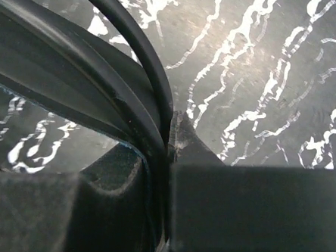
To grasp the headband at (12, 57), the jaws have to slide left.
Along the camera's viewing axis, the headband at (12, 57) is 8.7 centimeters out.
